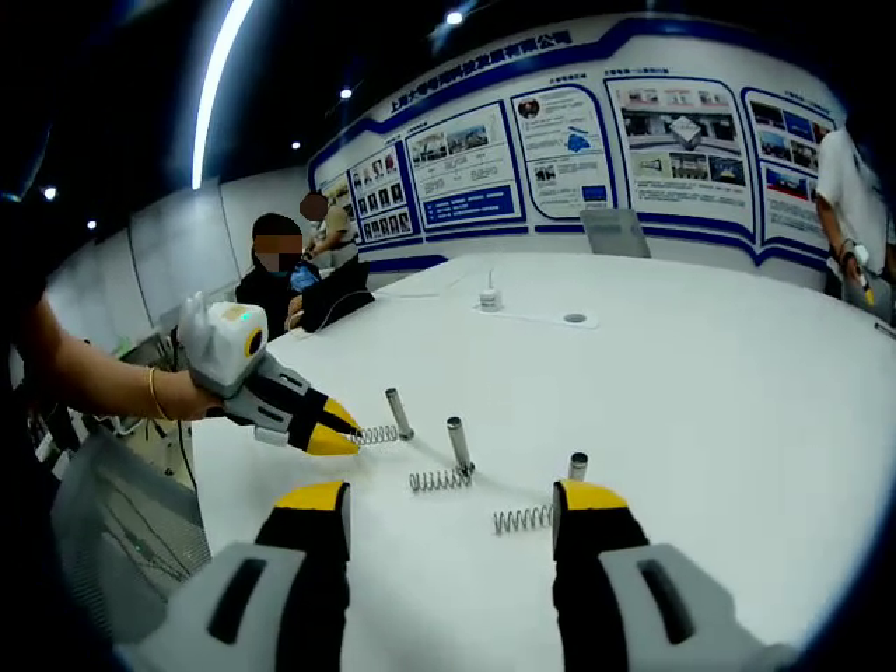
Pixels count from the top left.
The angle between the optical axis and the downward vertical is 67°.
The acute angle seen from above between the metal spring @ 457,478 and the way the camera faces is 86°.
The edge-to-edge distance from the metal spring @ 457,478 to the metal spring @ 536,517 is 4 cm.
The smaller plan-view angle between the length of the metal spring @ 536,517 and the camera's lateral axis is 1°.
